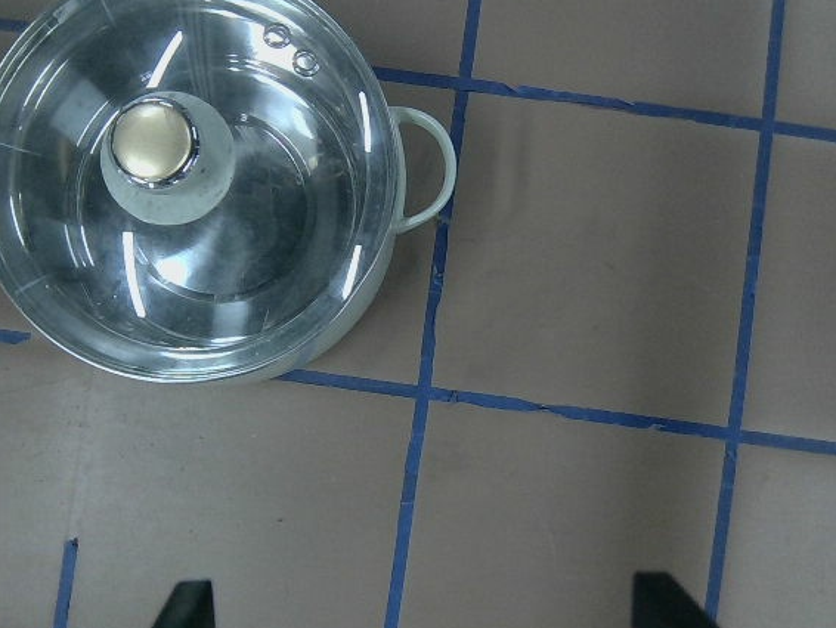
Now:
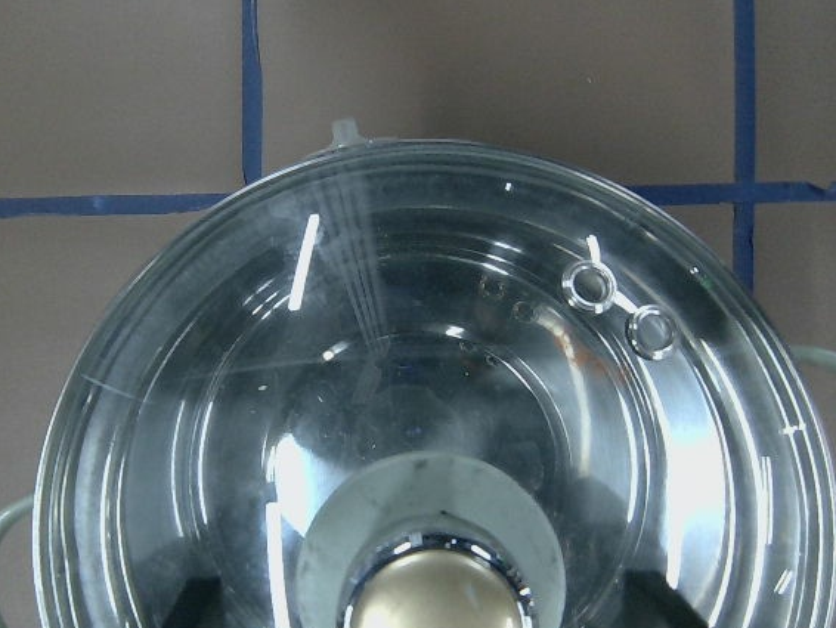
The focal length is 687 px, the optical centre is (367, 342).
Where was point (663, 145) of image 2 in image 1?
[417, 47]
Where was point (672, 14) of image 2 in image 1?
out of view
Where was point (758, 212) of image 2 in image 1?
[470, 97]
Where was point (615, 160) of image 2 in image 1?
[385, 52]
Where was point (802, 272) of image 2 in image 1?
[493, 139]
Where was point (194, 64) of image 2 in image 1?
out of view
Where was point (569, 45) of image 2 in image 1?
out of view
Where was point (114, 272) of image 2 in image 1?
hidden
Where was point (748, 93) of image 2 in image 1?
[473, 23]
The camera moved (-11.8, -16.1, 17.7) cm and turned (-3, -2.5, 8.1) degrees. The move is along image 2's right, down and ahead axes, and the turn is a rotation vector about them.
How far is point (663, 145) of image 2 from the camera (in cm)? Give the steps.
Match in image 1: (417, 47)
Lens distortion: small
With the camera's turn undone = (417, 47) rotated by (3, 2.5, -8.1) degrees = (403, -4)
Disparity in x = 403 − 663 = -260 px
Pixels from centre = 403 − 367 = 36 px
Depth = (focal length × move right − pixels from centre × move ahead) ÷ disparity = (687 × (-11.8) − 36 × 17.7) ÷ (-260) = (-8106.6 − 637.2) ÷ (-260) = -8743.8 ÷ (-260) = 33.6 cm
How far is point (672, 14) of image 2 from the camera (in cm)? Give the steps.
Match in image 1: out of view, so can't triangulate
Depth by eye ≈ 33.3 cm
